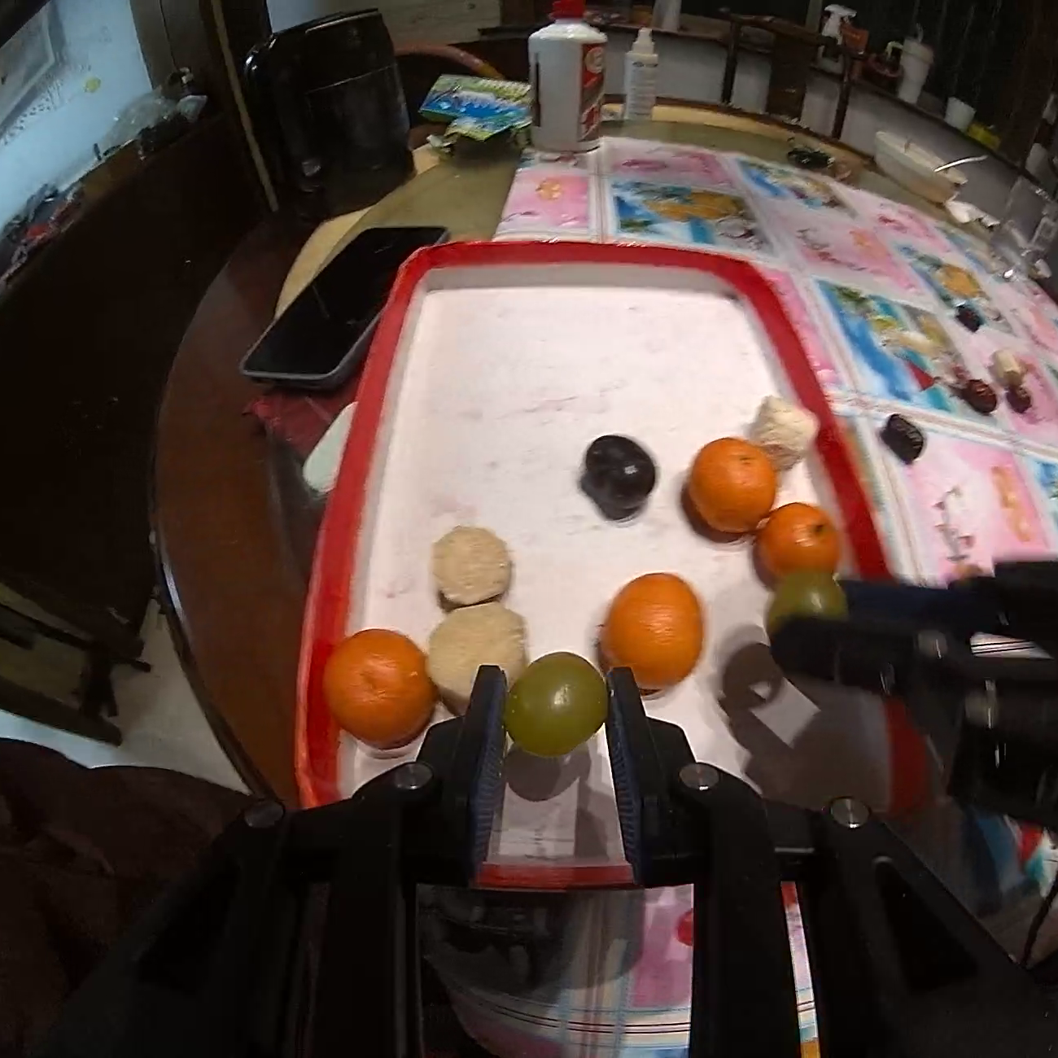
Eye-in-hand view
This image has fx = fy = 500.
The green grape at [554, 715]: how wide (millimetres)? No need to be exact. 26 mm
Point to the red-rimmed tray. [609, 255]
